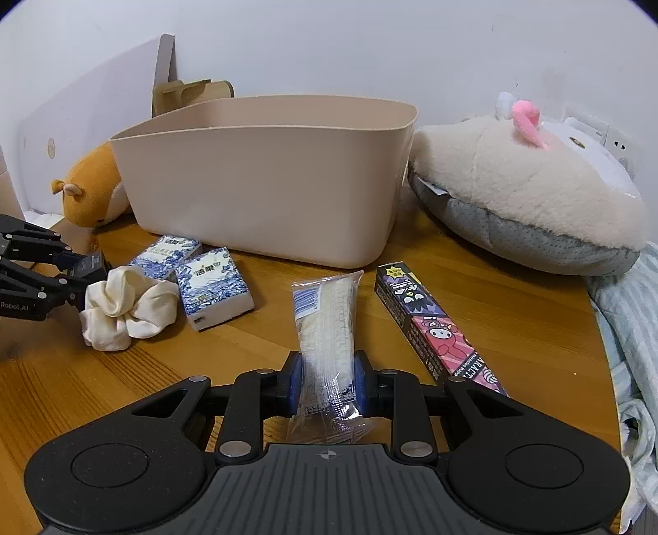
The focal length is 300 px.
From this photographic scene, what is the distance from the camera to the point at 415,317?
18.2 cm

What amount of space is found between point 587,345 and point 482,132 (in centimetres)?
20.4

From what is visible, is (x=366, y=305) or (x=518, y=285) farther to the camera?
(x=518, y=285)

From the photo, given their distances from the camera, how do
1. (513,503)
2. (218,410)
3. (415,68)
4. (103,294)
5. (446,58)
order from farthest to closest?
(415,68) → (446,58) → (103,294) → (218,410) → (513,503)

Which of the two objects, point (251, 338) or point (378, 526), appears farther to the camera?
point (251, 338)

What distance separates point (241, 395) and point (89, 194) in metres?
0.341

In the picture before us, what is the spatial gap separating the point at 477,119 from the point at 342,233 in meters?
0.187

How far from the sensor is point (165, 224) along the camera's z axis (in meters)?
0.269

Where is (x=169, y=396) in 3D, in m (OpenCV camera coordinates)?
(-0.046, 0.031, 0.078)

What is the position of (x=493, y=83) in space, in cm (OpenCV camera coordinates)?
(25.6, -31.7, 34.3)

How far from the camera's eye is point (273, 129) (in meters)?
0.170

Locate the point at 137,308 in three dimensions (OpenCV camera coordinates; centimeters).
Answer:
(-12.9, 1.3, 18.2)

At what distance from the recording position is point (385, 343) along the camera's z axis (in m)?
0.196

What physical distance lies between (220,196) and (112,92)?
72.2cm

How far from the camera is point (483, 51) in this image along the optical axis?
316mm

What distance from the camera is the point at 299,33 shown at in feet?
1.307

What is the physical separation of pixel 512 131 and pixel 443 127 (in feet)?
0.288

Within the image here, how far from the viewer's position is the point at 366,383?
0.328 ft

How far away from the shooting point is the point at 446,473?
0.050 metres

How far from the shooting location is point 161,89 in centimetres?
48.1

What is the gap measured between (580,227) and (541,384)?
0.119 m

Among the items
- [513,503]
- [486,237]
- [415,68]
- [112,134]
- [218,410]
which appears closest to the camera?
[513,503]
